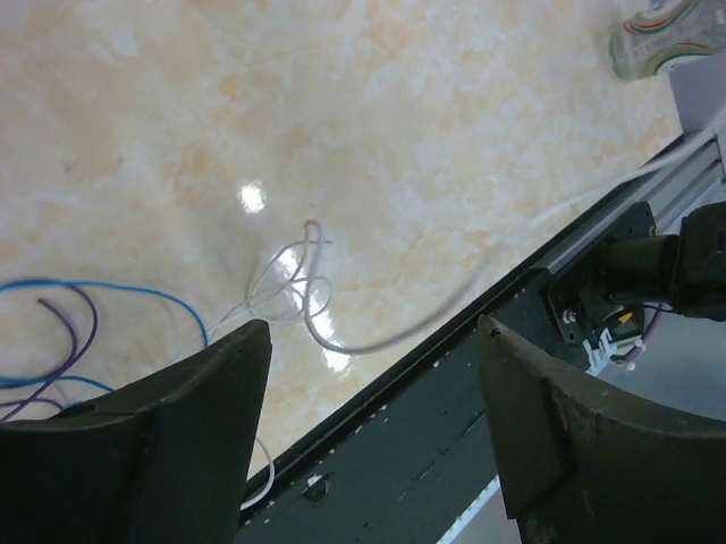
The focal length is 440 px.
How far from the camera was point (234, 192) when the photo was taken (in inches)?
10.14

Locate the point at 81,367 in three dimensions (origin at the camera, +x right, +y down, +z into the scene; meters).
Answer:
(-0.143, 0.047, 0.217)

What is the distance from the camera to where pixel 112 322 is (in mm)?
225

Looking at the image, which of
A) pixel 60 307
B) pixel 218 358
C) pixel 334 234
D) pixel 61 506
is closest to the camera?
pixel 61 506

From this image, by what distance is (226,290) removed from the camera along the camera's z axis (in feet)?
0.84

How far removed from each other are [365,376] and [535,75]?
309 millimetres

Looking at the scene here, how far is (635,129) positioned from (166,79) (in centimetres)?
48.0

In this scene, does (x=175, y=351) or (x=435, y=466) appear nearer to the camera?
(x=175, y=351)

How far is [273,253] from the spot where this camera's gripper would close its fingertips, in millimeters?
138

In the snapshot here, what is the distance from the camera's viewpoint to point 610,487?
2.54 inches

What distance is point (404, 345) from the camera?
1.052ft

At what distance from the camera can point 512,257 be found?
38.0 cm

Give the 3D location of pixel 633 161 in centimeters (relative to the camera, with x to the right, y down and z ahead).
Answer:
(29.2, -12.3, 48.4)

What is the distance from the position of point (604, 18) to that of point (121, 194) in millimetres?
493

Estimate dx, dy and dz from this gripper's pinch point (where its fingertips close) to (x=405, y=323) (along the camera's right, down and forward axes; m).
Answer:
(0.026, 0.018, 0.172)

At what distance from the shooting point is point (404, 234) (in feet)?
1.05

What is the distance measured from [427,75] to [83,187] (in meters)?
0.24

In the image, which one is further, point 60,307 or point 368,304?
point 368,304

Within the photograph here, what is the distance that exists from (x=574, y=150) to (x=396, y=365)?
282 millimetres

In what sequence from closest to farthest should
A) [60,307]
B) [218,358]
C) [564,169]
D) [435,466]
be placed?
[218,358] → [60,307] → [435,466] → [564,169]

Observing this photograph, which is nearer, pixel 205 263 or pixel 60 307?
pixel 60 307

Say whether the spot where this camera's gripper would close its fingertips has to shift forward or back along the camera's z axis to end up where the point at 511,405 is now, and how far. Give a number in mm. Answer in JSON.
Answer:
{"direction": "back", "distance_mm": 39}

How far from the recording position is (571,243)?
0.42 m

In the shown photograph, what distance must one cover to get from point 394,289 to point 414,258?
0.03 meters

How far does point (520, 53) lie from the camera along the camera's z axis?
388 millimetres

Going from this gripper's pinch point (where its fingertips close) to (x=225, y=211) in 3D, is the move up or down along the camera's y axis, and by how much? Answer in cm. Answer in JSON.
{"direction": "up", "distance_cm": 5.5}

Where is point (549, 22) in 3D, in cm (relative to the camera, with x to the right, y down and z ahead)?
(16.9, -23.5, 41.1)
